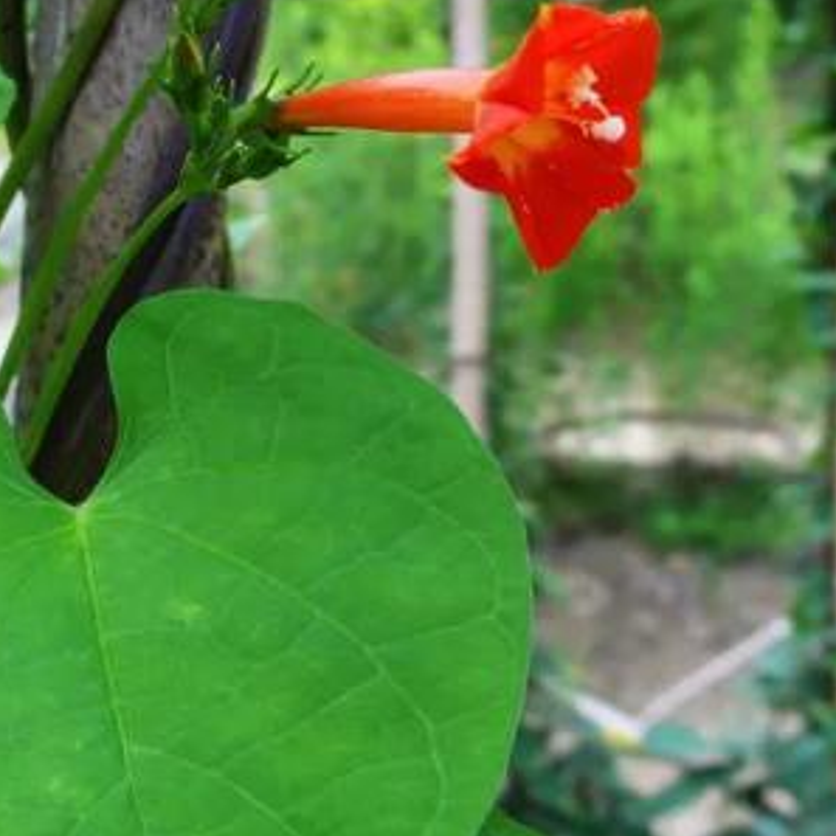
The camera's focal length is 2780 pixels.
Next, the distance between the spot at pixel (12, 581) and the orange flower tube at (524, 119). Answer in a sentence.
That's roughly 0.06 m.
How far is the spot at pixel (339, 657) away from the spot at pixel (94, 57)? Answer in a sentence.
That's roughly 0.07 m.
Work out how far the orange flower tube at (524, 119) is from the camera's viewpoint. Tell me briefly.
Roughly 0.22 m.
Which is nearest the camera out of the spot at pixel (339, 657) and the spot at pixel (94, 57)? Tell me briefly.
The spot at pixel (339, 657), it seems.
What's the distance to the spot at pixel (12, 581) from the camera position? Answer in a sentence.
I'd estimate 0.22 m.
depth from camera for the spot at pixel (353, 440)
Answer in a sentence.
It's 0.23 m away.
